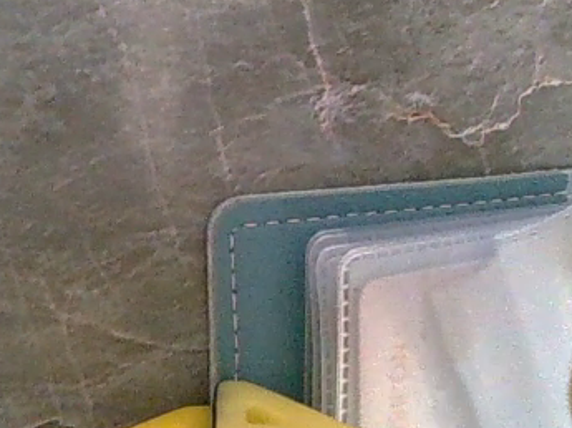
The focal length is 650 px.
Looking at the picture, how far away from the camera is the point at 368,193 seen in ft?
0.324

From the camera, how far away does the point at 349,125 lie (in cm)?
9.6

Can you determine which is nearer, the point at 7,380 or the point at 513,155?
the point at 7,380

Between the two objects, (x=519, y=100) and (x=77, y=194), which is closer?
(x=77, y=194)

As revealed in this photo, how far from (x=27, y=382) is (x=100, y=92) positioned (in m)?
0.040

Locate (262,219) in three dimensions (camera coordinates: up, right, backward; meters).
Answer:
(-0.001, -0.003, -0.093)

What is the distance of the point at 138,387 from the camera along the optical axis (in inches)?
3.57

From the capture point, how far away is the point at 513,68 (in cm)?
10.5

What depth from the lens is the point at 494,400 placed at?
0.102 metres

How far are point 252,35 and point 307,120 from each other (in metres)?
0.014

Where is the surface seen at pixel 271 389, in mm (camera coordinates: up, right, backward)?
(-25, -2, -96)

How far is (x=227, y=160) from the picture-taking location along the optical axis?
89mm

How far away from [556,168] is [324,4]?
5.0 centimetres

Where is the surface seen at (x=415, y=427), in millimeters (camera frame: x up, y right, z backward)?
(-30, 18, -97)

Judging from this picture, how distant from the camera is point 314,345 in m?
0.094

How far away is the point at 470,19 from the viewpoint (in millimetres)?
100

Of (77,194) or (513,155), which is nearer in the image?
(77,194)

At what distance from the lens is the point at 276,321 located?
95 millimetres

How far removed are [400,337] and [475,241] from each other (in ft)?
0.057

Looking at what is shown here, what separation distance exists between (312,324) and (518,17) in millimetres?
57
